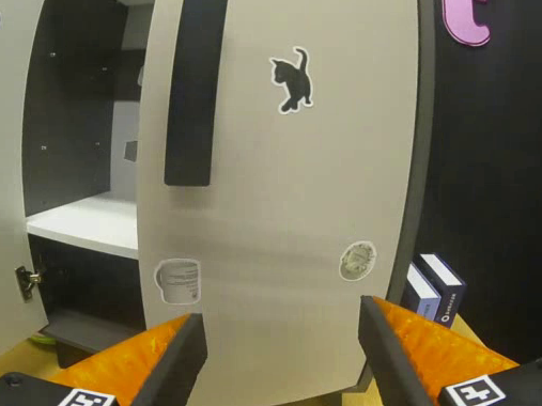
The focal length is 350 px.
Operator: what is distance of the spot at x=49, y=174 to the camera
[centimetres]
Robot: 45.2 centimetres
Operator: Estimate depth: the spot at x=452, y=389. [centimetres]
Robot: 7.1 centimetres
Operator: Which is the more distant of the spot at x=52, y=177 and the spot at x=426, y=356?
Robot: the spot at x=52, y=177
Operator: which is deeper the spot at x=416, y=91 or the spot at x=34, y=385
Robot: the spot at x=416, y=91
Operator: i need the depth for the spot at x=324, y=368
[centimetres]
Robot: 39.2 centimetres
